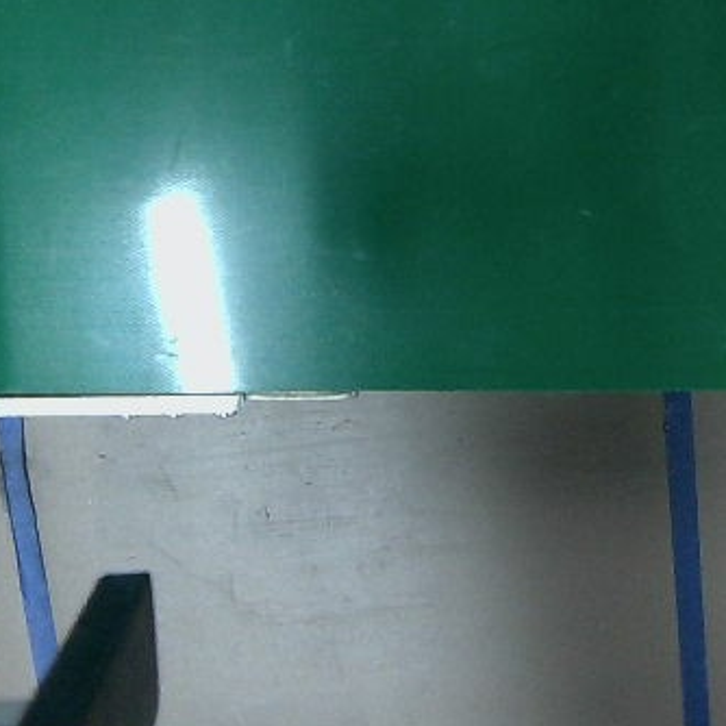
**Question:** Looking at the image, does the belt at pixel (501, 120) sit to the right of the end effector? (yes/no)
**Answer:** Yes.

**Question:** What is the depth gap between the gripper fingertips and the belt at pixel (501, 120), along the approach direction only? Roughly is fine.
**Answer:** Estimated 13 cm.

